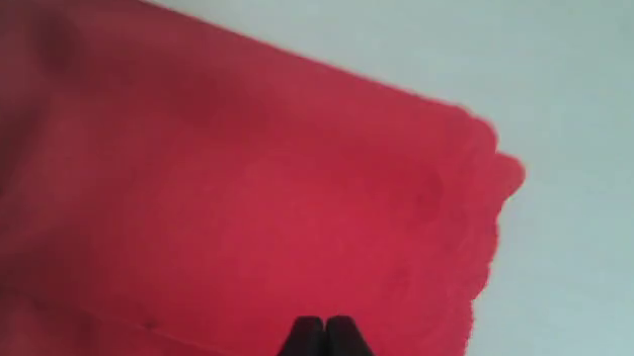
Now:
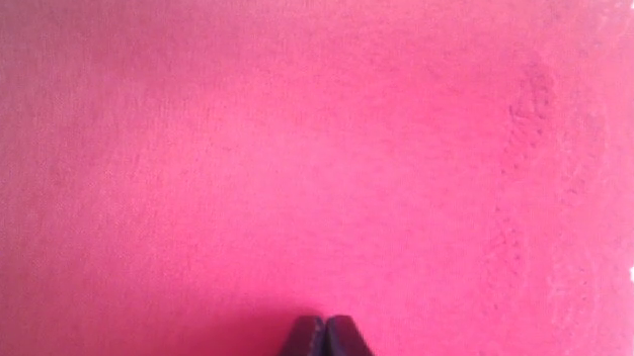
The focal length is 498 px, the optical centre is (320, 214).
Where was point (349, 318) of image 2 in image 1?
moved
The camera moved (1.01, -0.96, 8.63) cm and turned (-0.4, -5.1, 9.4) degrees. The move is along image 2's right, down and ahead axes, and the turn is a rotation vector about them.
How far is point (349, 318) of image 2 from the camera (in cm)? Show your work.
Same point in image 1: it moved, so can't triangulate
Estimated depth ≈ 11.6 cm
